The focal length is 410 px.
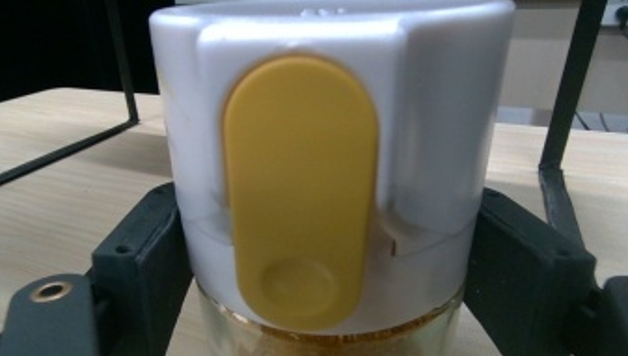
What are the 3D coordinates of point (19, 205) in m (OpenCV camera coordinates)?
(-0.240, 0.023, 0.312)

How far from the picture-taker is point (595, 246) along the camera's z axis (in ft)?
0.881

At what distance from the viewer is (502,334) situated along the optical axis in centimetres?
8.0

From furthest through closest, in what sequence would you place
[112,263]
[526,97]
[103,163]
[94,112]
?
[526,97] → [94,112] → [103,163] → [112,263]

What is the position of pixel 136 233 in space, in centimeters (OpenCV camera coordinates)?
(-3.3, 1.0, 7.4)

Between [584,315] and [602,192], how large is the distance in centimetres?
32.1

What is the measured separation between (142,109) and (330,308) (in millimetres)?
558

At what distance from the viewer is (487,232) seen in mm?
83

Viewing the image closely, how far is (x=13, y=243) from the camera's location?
10.41 inches

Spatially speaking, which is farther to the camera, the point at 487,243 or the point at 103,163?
the point at 103,163

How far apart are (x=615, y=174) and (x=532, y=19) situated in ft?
3.460

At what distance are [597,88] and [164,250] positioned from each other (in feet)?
4.872

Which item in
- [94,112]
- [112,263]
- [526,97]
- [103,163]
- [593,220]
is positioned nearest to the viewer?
[112,263]

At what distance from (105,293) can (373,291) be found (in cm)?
4.6

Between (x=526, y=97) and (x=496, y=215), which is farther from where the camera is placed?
(x=526, y=97)

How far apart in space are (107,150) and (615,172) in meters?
0.483

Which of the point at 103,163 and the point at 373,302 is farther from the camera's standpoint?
the point at 103,163

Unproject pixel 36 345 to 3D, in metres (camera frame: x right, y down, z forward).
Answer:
(-0.038, 0.023, 0.053)

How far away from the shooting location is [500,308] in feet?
0.263

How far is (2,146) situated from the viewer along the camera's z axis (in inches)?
17.00

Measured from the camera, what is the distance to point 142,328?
70 mm

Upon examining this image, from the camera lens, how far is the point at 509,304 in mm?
78

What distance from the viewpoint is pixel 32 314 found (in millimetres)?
58
